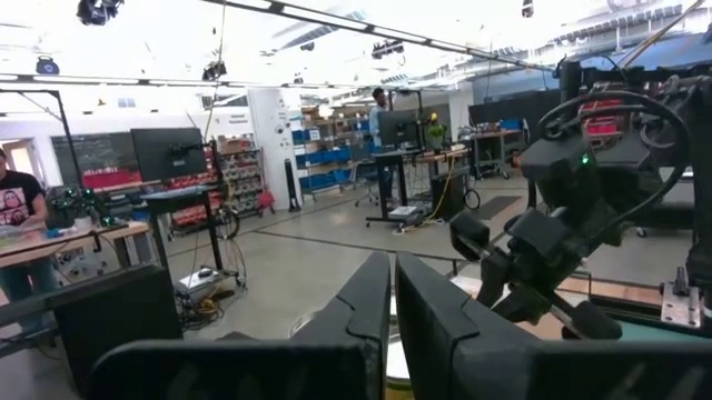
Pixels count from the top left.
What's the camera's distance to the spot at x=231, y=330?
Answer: Around 256.3 cm
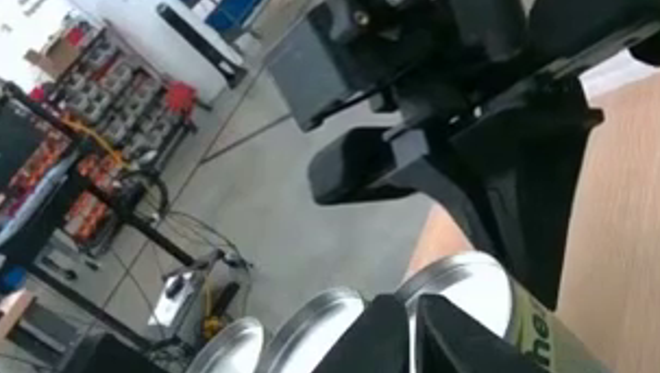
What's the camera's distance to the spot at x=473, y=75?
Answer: Around 25.9 cm
